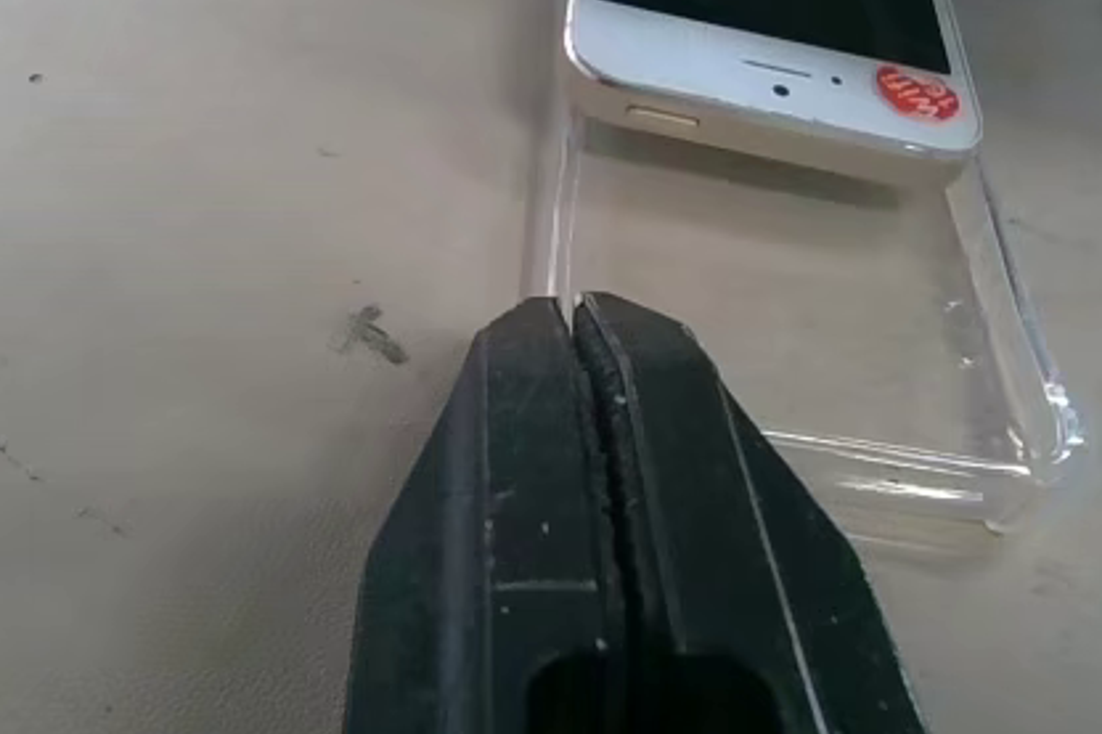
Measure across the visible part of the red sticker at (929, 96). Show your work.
True span ≈ 1.1 cm
Opposite edges: (877, 84), (959, 104)
Apparent span = √((959 - 877)² + (104 - 84)²) = 84 px
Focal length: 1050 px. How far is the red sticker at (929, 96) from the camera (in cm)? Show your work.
Depth = focal length · true span / apparent span = 1050 · 1.1 / 84 = 13.8 cm
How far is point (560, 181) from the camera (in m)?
0.129
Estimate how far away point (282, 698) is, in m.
0.085
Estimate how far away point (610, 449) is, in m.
0.071
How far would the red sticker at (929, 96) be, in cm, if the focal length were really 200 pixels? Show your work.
Depth = focal length · true span / apparent span = 200 · 1.1 / 84 = 2.6 cm
